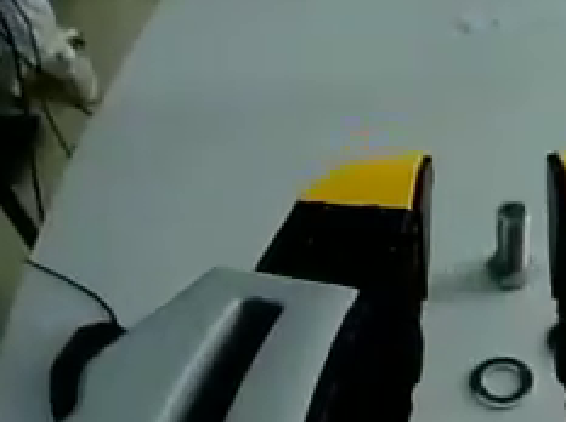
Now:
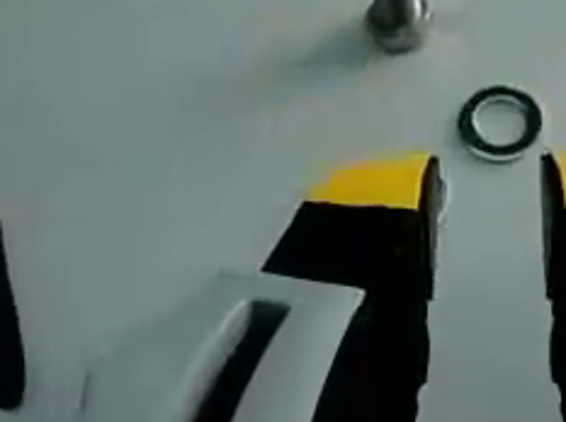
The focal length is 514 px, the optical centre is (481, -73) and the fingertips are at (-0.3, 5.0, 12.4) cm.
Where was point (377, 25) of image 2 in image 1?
[495, 270]
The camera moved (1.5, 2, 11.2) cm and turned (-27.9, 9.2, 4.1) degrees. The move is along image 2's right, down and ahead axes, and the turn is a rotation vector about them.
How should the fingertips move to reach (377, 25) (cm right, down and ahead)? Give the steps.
Same point in image 1: (495, 270)
Lens distortion: too large to triangulate
Estimated depth ≈ 22.8 cm
Right of the camera ≈ -4.7 cm
Down from the camera ≈ 4.5 cm
Offset = (right, down, depth) - fingertips = (-4.7, 4.5, 22.8) - (-0.3, 5.0, 12.4) = (-4.4, -0.5, 10.4) cm
If I closed now, would that point be between the fingertips? no
